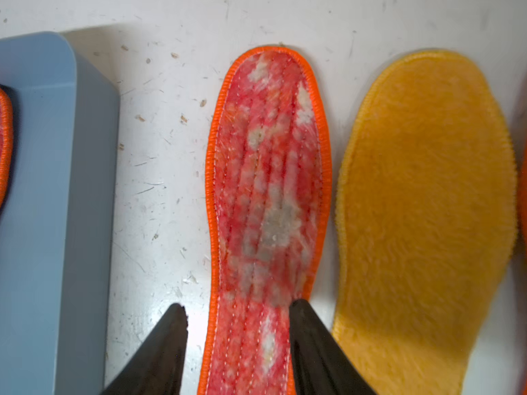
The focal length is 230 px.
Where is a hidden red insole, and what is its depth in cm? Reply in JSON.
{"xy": [268, 154], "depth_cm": 13.4}
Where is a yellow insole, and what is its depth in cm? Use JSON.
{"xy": [425, 217], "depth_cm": 11.6}
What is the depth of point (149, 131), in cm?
16.3
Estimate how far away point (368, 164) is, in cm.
12.4
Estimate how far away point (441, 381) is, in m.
0.110
